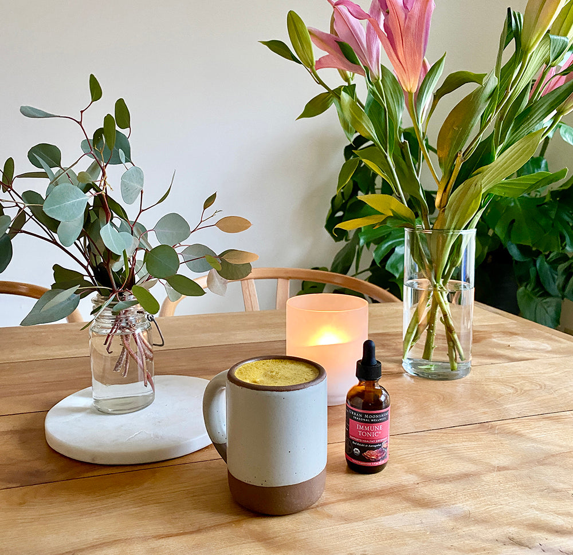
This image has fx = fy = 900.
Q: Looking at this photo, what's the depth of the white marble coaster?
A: 86.6 cm
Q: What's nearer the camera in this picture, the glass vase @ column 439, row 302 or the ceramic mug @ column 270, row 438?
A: The ceramic mug
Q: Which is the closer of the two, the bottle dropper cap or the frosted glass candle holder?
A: The bottle dropper cap
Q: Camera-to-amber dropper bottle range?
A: 80.1 cm
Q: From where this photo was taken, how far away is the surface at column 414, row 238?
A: 102.4 cm
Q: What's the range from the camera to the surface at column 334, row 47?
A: 98.7 cm
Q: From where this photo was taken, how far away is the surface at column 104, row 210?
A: 87.1 cm
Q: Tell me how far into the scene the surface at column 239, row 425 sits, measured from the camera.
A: 74.0 cm
